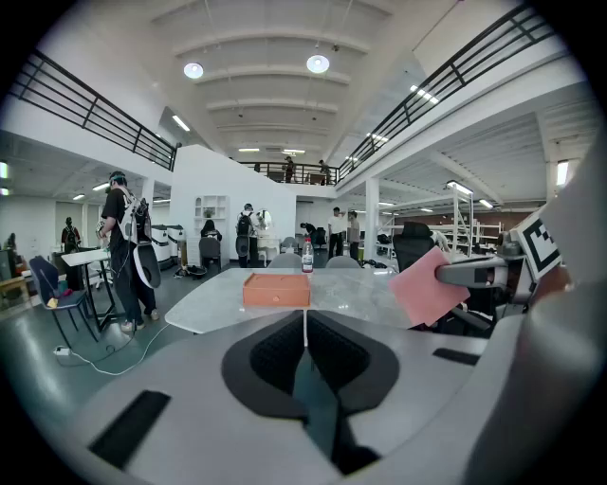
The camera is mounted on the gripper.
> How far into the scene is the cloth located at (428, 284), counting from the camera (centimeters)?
18.5 cm
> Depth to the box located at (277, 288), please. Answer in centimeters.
48.8 cm
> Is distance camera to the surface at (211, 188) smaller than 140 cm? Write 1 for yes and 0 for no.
0
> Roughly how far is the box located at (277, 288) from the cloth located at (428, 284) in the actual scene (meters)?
0.434 m
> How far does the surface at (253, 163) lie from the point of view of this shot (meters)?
5.085 m
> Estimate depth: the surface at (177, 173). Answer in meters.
3.225 m
